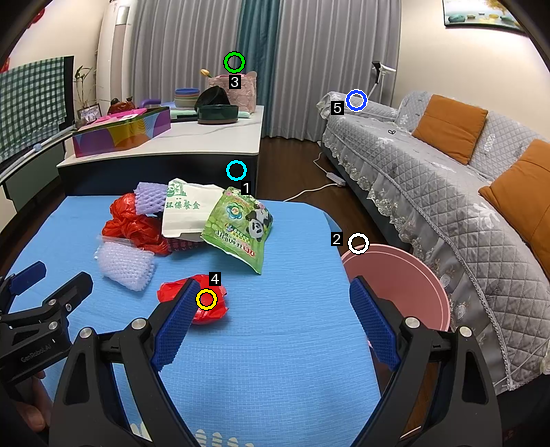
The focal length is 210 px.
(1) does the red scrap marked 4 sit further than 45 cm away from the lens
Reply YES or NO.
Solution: NO
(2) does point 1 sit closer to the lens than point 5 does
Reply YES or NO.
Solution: YES
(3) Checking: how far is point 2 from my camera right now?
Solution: 84.5 cm
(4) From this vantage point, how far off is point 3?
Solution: 157.4 cm
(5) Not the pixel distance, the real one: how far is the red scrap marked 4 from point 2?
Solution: 76.7 cm
